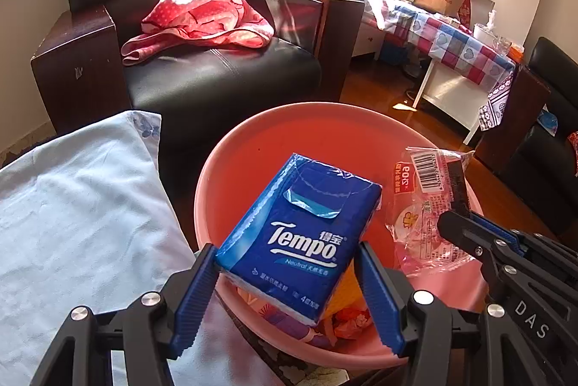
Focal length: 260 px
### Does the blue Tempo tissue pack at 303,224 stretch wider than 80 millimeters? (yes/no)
no

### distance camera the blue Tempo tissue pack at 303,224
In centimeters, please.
12

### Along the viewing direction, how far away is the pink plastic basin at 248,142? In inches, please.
9

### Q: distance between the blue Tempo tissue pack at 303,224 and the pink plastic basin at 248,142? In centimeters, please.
12

